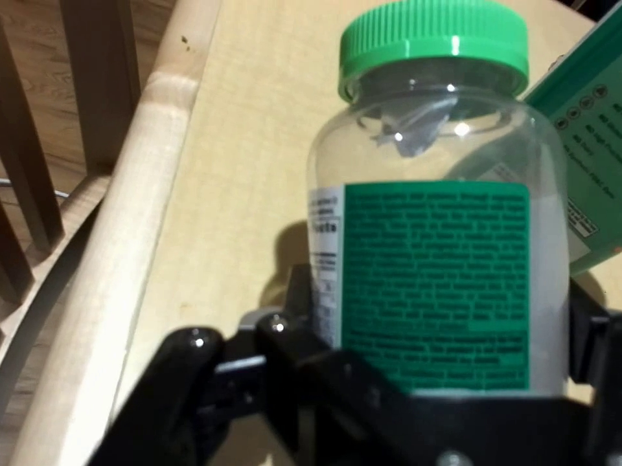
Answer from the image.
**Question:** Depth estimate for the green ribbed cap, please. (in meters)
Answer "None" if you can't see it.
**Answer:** It's about 0.118 metres away.

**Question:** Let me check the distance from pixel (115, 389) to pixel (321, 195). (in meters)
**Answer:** 0.107 metres or so.

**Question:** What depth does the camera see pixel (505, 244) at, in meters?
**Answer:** 0.108 metres.

